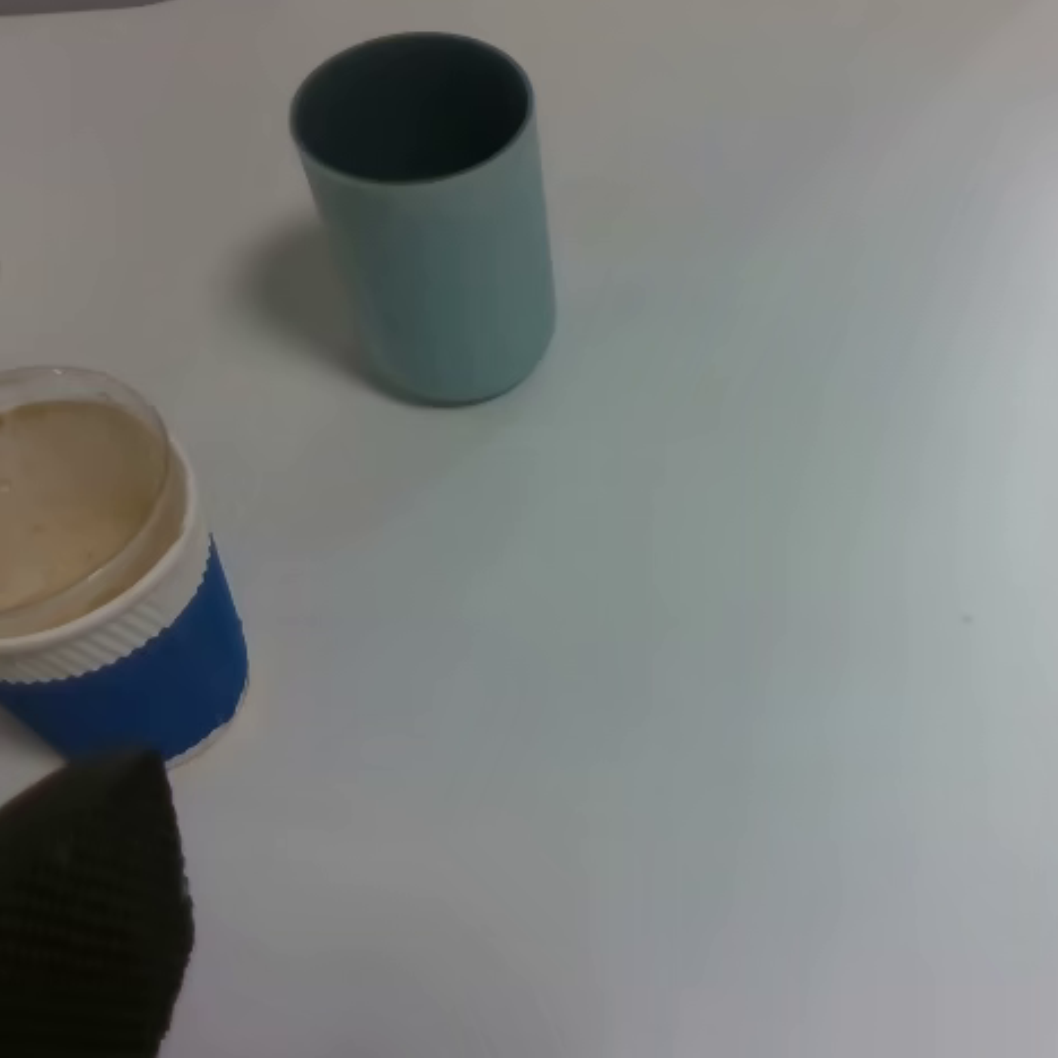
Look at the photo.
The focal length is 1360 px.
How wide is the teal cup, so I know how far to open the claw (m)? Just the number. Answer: 0.064
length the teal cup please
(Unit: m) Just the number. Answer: 0.113
